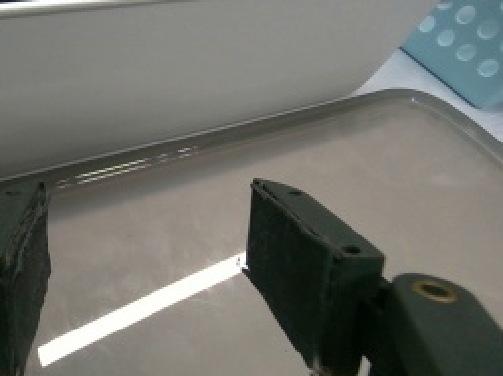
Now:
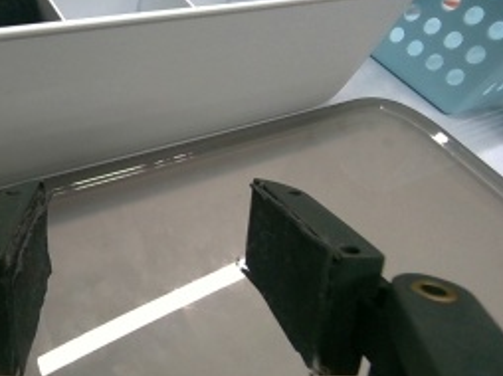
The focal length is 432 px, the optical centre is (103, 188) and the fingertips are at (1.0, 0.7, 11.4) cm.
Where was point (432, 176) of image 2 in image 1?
[461, 171]
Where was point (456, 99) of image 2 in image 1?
[488, 92]
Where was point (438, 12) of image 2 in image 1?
[474, 0]
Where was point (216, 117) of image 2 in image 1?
[234, 107]
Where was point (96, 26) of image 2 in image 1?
[116, 4]
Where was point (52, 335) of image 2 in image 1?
[54, 326]
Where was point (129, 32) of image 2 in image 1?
[150, 12]
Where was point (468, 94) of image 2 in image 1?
[501, 86]
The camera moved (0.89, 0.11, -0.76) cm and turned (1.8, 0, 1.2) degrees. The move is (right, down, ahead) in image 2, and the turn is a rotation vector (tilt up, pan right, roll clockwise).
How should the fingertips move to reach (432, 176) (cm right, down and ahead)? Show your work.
Same point in image 1: (461, 171)
Lens distortion: small
Without the rotation = (461, 171) rotated by (-1.8, 0, -1.2) degrees = (460, 177)
Shift in x = 460 − 432 = 28 px
Pixels from centre = 460 − 103 = 357 px
Depth = (focal length × move right − pixels from centre × move ahead) / shift = (432 × 0.89 − 357 × (-0.76)) / 28 = (384.48 − (-271.32)) / 28 = 655.8 / 28 = 23.4 cm
Right of the camera ≈ 18.0 cm
Down from the camera ≈ -0.7 cm
Offset = (right, down, depth) − fingertips = (18.0, -0.7, 23.4) − (1.0, 0.7, 11.4) = (17.0, -1.4, 12.0) cm
Between the fingers? no
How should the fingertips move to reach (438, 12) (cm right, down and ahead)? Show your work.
Same point in image 1: (474, 0)
Lens distortion: small
Without the rotation = (474, 0) rotated by (-1.8, 0, -1.2) degrees = (465, 8)
Shift in x = 465 − 438 = 27 px
Pixels from centre = 465 − 103 = 362 px
Depth = (focal length × move right − pixels from centre × move ahead) / shift = (432 × 0.89 − 362 × (-0.76)) / 27 = (384.48 − (-275.12)) / 27 = 659.6 / 27 = 24.4 cm
Right of the camera ≈ 19.2 cm
Down from the camera ≈ -10.1 cm
Offset = (right, down, depth) − fingertips = (19.2, -10.1, 24.4) − (1.0, 0.7, 11.4) = (18.2, -10.8, 13.0) cm
Between the fingers? no
